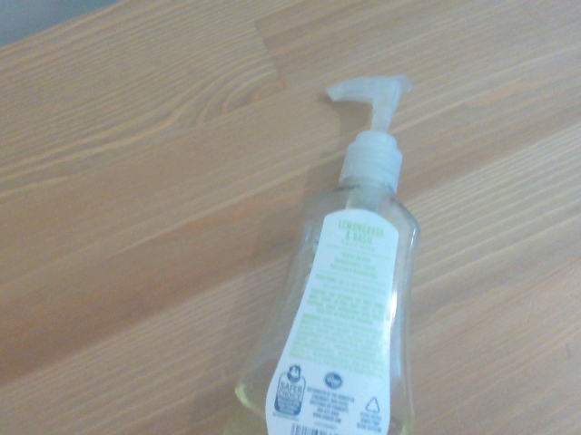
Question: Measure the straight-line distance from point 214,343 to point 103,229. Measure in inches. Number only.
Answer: 3.1

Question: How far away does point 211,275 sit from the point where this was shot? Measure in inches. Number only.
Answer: 10.3

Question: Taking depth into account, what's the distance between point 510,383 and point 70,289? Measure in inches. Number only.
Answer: 8.2

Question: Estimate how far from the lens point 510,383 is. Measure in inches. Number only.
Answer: 9.9

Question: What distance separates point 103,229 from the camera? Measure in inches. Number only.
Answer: 10.6

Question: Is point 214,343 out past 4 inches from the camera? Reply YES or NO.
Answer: YES.

